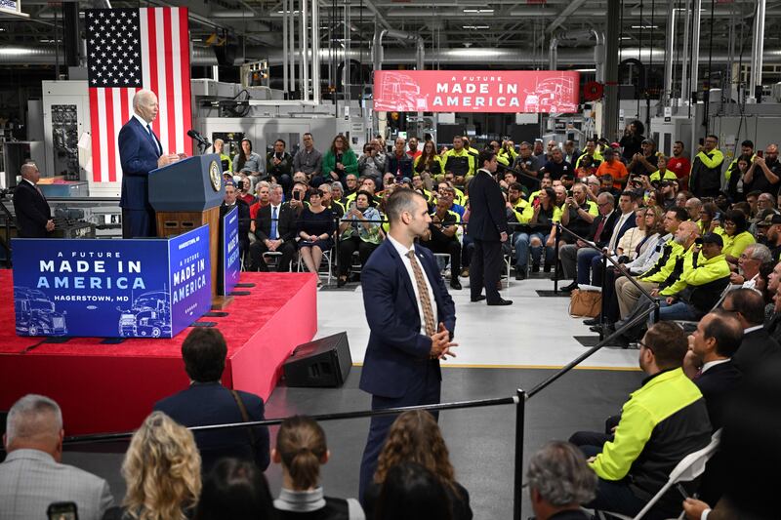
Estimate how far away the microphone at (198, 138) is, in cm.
754.9
